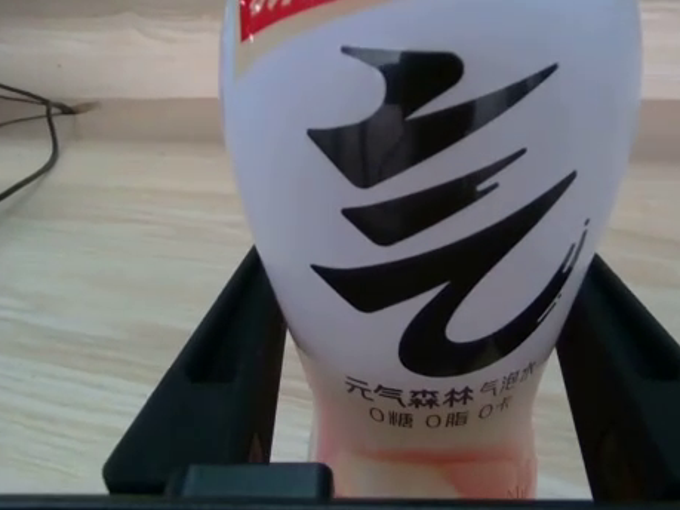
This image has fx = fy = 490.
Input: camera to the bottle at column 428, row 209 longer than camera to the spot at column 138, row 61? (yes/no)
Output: no
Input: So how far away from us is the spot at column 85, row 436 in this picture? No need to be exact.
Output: 22 cm
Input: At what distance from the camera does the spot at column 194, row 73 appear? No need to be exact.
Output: 58 cm
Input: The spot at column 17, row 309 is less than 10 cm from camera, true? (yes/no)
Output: no
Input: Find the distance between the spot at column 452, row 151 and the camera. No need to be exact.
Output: 6 cm
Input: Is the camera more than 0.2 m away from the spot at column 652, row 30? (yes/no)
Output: yes
